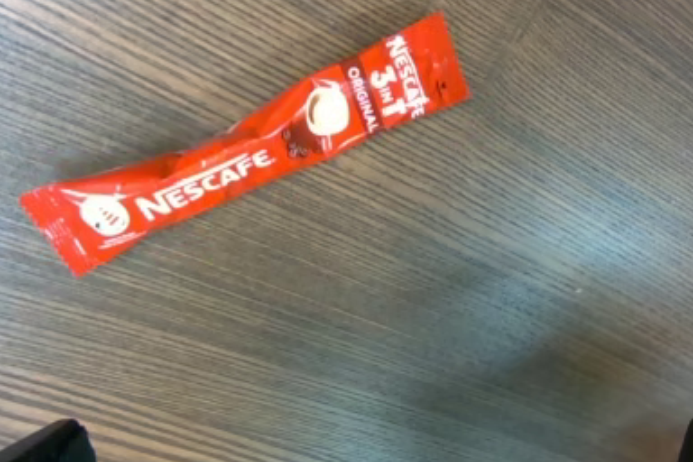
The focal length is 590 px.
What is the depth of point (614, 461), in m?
0.334
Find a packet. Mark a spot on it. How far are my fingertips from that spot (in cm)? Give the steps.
Where the fingertips would meet: at (381, 452), depth ≈ 9.5 cm
Packet: at (399, 82), depth ≈ 20.7 cm
Forward = object depth - fingertip depth = 20.7 - 9.5 = 11.2 cm
Right of the fingertips ≈ 0.5 cm
Down from the fingertips ≈ -9.1 cm
Straight-line distance = sqrt(forward^2 + right^2 + down^2) = sqrt(11.2^2 + 0.5^2 + (-9.1)^2) = 14.4 cm
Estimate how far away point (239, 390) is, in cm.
25.1
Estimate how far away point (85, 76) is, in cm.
19.1
